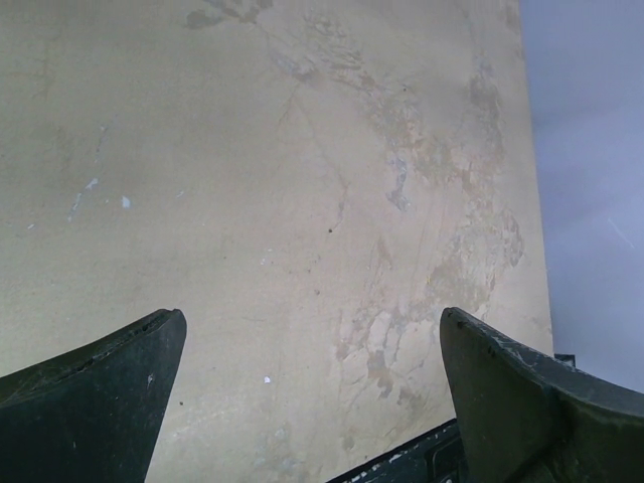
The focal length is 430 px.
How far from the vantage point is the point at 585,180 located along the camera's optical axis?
66.2 cm

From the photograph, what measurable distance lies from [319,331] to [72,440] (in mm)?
292

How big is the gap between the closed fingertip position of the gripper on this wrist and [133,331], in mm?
57

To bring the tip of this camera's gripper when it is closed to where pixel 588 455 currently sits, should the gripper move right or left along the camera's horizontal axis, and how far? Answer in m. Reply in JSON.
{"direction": "right", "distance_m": 0.043}

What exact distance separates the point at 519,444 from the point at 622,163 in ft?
2.260

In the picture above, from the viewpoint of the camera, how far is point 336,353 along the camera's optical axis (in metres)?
0.381

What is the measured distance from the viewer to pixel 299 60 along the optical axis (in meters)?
0.384

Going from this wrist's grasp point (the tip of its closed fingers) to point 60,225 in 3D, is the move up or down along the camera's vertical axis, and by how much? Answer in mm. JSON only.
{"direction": "up", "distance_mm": 35}

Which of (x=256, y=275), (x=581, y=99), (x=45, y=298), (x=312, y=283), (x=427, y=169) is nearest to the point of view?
(x=45, y=298)

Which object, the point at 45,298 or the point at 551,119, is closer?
the point at 45,298

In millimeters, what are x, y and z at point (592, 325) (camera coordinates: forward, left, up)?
(661, -423, -131)

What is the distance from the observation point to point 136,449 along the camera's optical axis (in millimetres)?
112

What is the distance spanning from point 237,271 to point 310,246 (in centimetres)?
7.4

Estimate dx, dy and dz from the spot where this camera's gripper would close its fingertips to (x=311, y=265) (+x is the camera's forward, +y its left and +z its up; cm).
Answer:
(22.3, 0.5, 0.5)

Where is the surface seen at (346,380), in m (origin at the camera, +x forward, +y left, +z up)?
(0.386, -0.022, -0.125)

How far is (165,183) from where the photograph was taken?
29.7 centimetres

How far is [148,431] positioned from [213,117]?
25.3 cm

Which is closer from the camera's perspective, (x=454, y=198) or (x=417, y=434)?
(x=417, y=434)

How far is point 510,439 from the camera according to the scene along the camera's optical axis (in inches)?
3.52

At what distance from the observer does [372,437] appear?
40.1 centimetres

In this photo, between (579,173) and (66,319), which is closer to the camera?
(66,319)

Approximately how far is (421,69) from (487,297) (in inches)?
11.60

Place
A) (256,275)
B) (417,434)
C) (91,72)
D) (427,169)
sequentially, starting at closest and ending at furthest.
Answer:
(91,72) → (256,275) → (417,434) → (427,169)

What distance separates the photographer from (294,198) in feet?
1.202

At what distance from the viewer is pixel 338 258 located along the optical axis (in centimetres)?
39.3

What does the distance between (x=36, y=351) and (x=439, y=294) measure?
0.380 metres

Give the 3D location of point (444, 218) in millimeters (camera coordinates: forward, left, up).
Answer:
(505, -144, 26)
